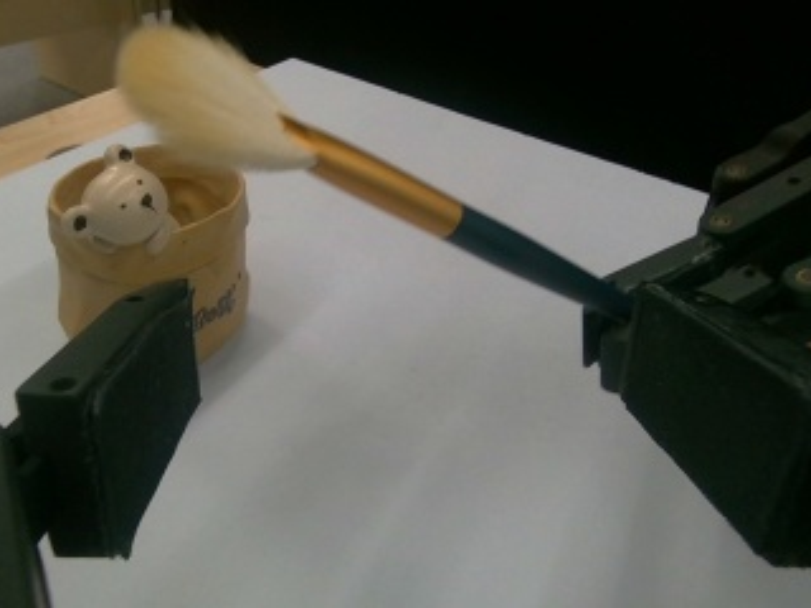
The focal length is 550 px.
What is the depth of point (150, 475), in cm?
8.3
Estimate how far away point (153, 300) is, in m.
0.09
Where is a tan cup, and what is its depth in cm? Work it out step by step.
Pixel: (204, 257)
Edges: (57, 254), (244, 254)
Size in pixels = 244 - 57 = 187 px
Real size ≈ 7.2 cm
Distance = focal length × real size / size in pixels = 550 × 7.2 / 187 = 21.2 cm
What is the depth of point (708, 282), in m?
0.14
